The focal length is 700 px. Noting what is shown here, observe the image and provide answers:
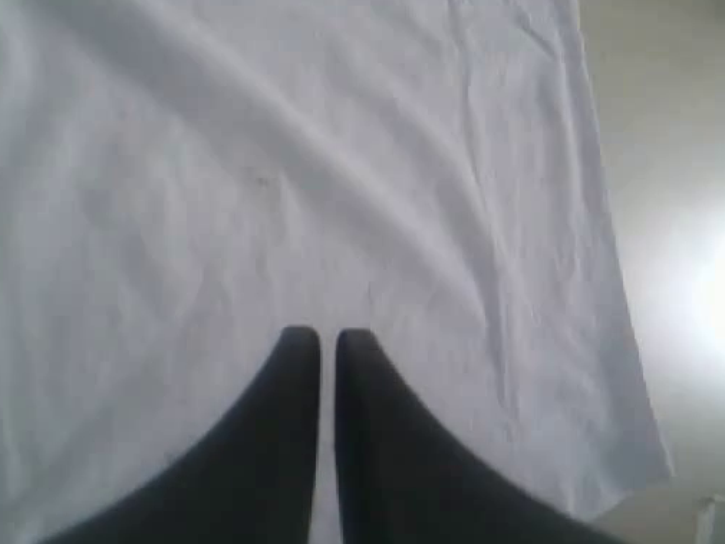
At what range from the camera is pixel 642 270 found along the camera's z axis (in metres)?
0.470

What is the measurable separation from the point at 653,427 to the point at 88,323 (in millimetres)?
358

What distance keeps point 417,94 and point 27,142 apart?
7.56 inches

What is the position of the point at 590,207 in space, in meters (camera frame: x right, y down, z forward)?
(0.139, -0.040, 0.435)

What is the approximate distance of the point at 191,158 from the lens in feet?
0.909

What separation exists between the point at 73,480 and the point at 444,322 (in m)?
0.186

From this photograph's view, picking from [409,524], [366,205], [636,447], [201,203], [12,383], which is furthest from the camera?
[636,447]

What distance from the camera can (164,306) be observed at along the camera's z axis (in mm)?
268

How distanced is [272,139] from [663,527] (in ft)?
1.130

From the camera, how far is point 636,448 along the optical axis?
44.6 centimetres

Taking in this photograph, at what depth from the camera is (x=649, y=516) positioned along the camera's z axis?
448mm

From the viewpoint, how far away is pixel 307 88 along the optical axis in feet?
1.040

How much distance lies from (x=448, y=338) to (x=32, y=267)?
0.656 ft

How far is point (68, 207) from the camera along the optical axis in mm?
246

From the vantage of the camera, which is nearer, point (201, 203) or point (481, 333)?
point (201, 203)

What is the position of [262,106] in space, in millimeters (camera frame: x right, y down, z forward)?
(-44, -71, 301)

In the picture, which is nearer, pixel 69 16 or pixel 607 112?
pixel 69 16

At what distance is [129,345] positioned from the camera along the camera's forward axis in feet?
0.849

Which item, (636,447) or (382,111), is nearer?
(382,111)

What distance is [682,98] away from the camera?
21.05 inches

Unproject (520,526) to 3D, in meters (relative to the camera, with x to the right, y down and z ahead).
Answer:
(0.015, 0.024, 0.069)

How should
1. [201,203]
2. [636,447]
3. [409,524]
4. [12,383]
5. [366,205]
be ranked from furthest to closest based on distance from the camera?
[636,447] → [366,205] → [201,203] → [12,383] → [409,524]

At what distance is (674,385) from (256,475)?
45.7 centimetres
